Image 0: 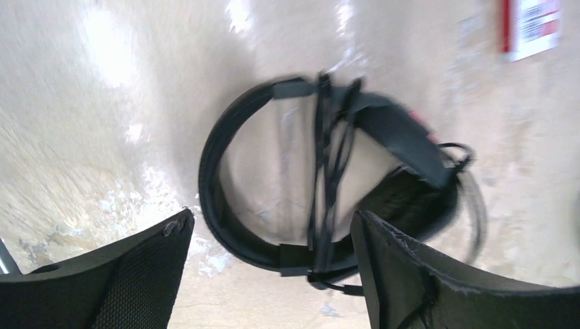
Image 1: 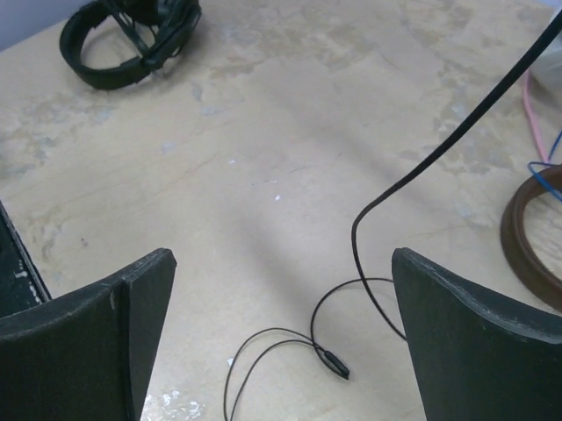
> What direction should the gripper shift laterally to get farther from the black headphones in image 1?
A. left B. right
B
